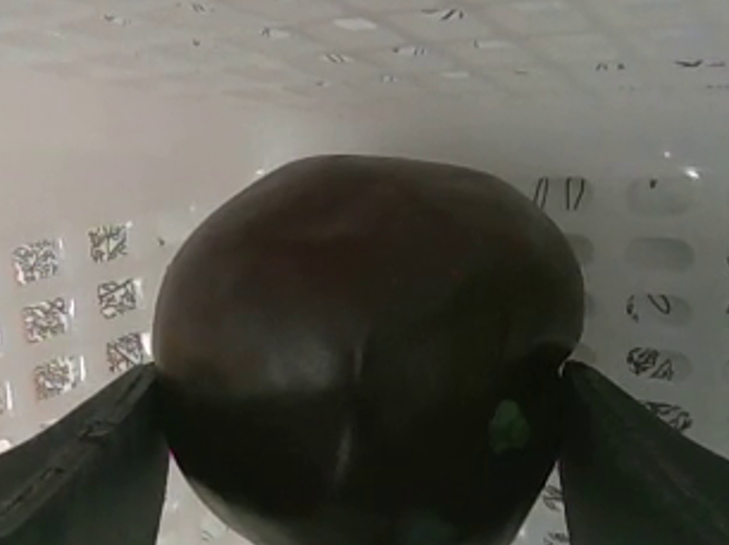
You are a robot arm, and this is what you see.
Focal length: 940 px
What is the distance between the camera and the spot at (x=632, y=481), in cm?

10.6

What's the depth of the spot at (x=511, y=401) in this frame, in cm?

11.8

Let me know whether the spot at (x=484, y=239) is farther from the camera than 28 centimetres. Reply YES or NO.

NO

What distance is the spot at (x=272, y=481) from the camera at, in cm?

11.5

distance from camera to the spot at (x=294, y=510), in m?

0.115

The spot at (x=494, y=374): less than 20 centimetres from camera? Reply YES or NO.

YES

